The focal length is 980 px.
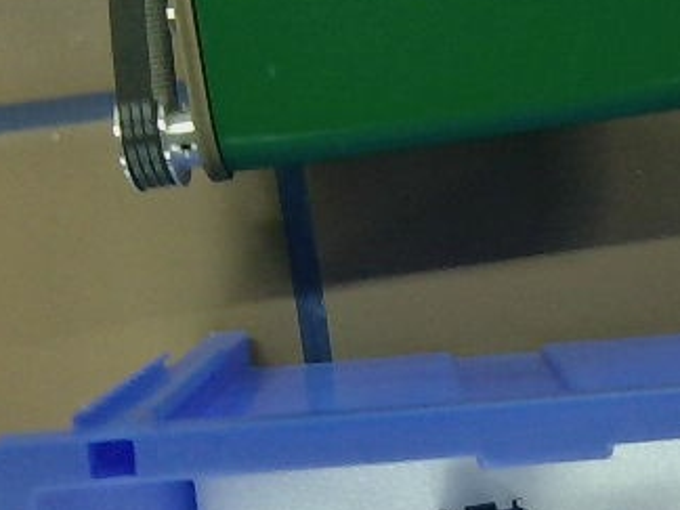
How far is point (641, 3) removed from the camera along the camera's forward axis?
0.27 m

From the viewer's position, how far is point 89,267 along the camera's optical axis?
1.176ft

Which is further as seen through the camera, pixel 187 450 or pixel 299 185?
pixel 299 185

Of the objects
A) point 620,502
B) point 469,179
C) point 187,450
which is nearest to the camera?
point 187,450

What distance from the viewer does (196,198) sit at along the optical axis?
35.3 centimetres

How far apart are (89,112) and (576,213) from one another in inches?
6.92

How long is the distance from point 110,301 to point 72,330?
18 mm

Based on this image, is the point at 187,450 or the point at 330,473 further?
the point at 330,473

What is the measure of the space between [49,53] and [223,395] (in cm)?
14.4

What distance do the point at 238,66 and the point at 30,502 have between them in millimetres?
127

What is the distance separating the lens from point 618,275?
1.120 ft

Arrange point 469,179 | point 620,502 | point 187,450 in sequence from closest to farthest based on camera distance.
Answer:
1. point 187,450
2. point 620,502
3. point 469,179

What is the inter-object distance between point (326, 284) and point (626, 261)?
0.11 meters

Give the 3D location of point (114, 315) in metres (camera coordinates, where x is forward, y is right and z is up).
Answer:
(0.359, -0.080, -0.022)

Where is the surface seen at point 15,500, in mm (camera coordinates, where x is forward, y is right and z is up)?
(222, -71, -54)

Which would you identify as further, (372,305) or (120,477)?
(372,305)

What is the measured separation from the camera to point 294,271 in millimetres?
351

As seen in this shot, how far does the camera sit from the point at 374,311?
35.0 centimetres

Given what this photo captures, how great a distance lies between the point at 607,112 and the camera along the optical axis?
0.27 m

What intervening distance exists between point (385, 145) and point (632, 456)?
136 millimetres

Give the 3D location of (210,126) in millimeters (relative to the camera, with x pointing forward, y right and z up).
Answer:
(278, -36, 36)

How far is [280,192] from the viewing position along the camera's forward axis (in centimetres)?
34.9

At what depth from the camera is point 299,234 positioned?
0.35 meters
